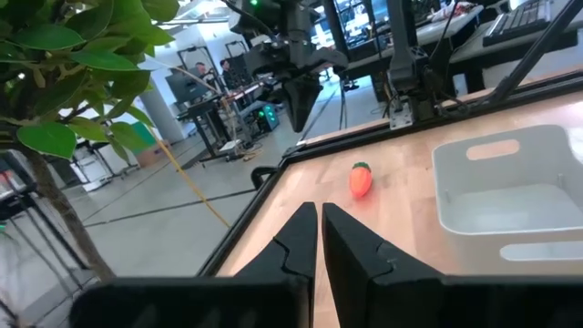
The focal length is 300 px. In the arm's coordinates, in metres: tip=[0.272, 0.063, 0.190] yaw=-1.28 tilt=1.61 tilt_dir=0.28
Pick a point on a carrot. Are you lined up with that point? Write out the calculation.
Carrot: at (361, 176)
Spot straight below the gripper: below the picture
Offset right in the picture ≈ 0.053 m
Offset up in the picture ≈ 0.382 m
Picture right, in the arm's axes = (cos(yaw), sin(yaw)) = (cos(-1.28), sin(-1.28)) = (0.287, -0.958)
Picture up, in the arm's axes = (-sin(yaw), cos(yaw)) = (0.958, 0.287)
Move = offset right · picture right + offset up · picture up = 0.053 · (0.287, -0.958) + 0.382 · (0.958, 0.287) = (0.381, 0.059) m
Goal = tip + move = (0.272, 0.063) + (0.381, 0.059) = (0.653, 0.122) m
Distance to move = √(0.381² + 0.059²) = 0.386 m
Lined up (within 0.02 m)? 0.386 ≥ 0.02, so no
